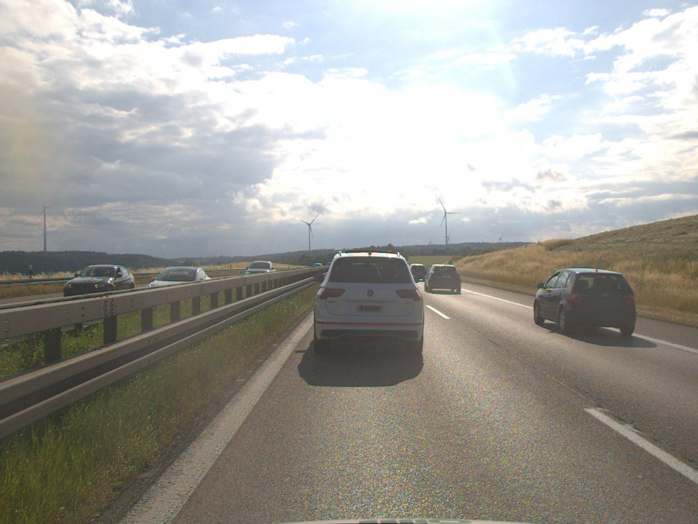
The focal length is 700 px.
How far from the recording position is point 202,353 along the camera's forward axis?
871 cm

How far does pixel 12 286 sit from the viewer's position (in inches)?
1320

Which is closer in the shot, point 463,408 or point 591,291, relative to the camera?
point 463,408

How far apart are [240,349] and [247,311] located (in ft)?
10.7

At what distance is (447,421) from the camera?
681cm

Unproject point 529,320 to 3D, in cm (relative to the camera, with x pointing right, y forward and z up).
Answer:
(496, 1916, -152)

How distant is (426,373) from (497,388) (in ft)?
4.45

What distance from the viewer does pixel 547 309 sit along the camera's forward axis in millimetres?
17408

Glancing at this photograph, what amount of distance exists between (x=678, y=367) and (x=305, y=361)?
570 centimetres

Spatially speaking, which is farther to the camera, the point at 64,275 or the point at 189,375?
the point at 64,275

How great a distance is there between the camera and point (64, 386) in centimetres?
526

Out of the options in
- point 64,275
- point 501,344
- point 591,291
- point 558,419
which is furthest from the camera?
point 64,275

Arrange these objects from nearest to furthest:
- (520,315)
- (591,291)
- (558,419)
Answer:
1. (558,419)
2. (591,291)
3. (520,315)

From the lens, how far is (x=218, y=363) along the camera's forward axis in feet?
28.9

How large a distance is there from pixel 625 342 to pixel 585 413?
7.43 m

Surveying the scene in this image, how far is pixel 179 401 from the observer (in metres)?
7.07

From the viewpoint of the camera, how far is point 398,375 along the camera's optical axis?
31.4ft

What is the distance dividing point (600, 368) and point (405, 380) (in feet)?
10.6

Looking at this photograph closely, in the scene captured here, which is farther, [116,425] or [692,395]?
[692,395]

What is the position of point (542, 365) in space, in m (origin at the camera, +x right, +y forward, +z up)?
(2.91, 10.46, -1.48)

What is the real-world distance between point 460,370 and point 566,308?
22.1 ft

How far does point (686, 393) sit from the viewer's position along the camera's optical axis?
8.40 m

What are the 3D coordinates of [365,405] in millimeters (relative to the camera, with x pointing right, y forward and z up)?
(179, 7565, -1471)
